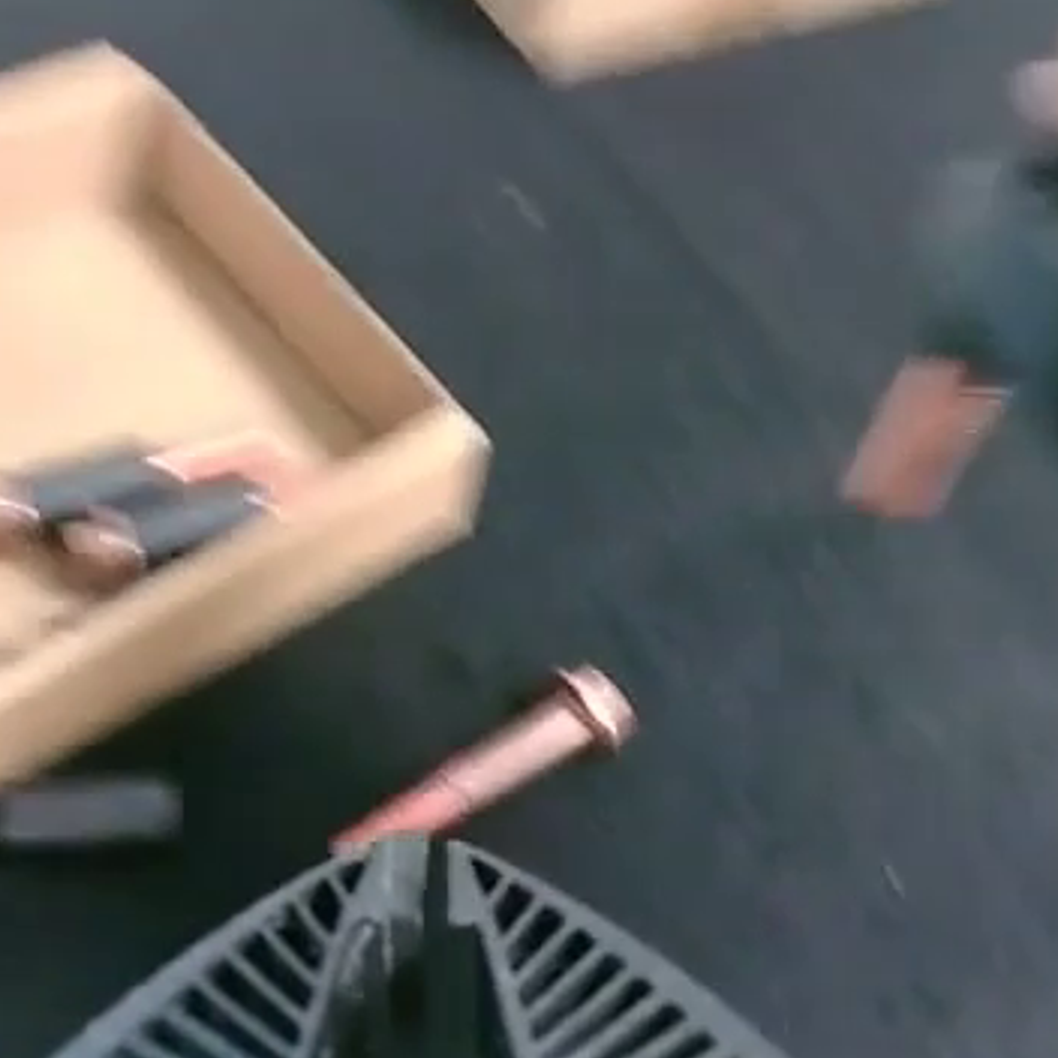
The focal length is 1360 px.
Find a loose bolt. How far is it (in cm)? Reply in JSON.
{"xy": [497, 755], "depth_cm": 33.3}
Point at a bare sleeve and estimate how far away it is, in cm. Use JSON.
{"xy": [85, 813], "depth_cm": 31.0}
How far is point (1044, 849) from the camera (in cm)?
34.4
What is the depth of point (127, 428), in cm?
36.9
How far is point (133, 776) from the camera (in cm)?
32.1
